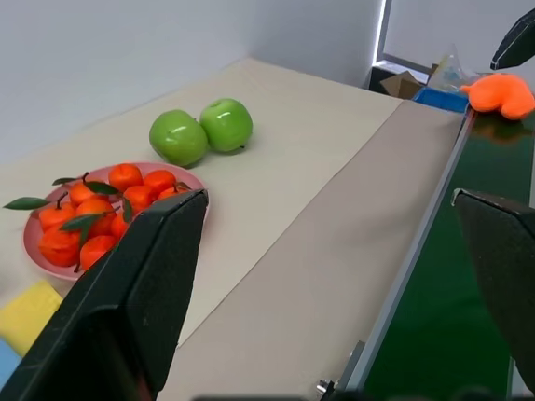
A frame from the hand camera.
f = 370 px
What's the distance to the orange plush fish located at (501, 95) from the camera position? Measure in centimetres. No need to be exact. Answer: about 52 centimetres
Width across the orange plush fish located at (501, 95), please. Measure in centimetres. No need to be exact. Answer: about 8 centimetres
